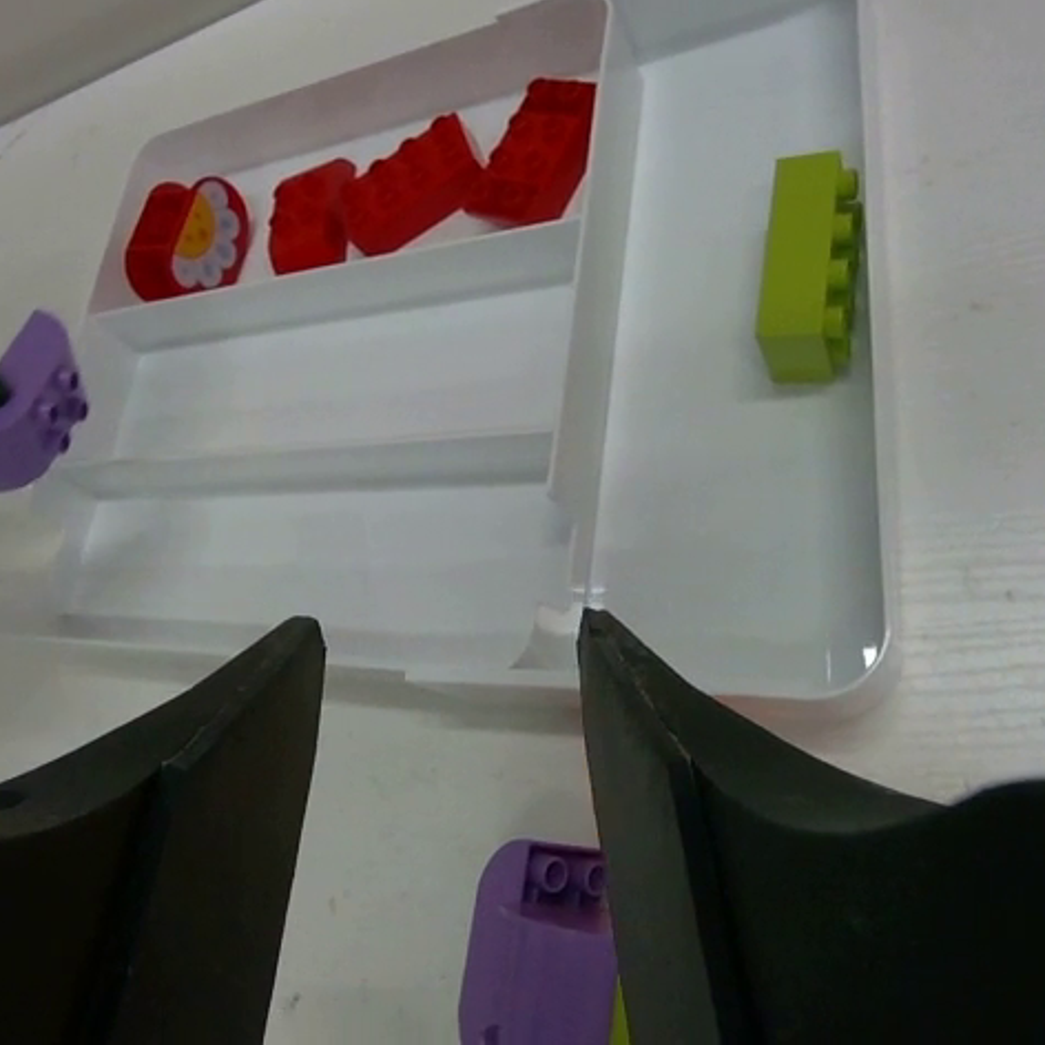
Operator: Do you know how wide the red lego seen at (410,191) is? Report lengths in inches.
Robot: 1.3 in
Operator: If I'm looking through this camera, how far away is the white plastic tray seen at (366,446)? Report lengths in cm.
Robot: 31.4 cm
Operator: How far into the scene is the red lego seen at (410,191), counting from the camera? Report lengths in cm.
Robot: 36.5 cm
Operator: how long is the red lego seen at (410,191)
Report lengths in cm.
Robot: 6.3 cm
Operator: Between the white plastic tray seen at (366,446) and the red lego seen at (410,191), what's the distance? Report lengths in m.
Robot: 0.122 m
